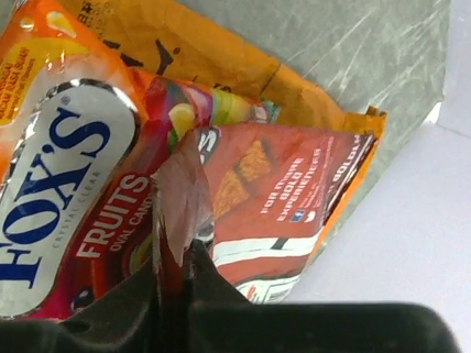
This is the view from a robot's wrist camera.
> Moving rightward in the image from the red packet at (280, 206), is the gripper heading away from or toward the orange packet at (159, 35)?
Away from.
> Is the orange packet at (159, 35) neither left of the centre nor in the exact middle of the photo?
No.
